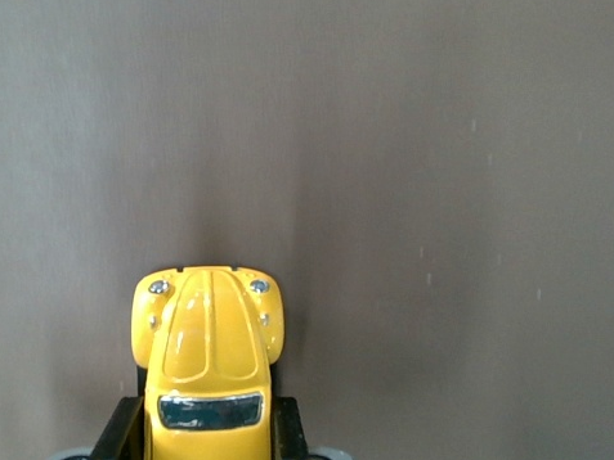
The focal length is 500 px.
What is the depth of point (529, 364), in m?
0.180
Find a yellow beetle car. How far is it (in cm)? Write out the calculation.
Location: (206, 323)
Edge pixels: (144, 402), (270, 402)
Size in the image = 270 - 144 = 126 px
Physical size ≈ 3.5 cm
Depth = focal length * physical size / size in the image = 500 * 3.5 / 126 = 13.9 cm
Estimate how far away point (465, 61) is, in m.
0.169
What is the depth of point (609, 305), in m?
0.182
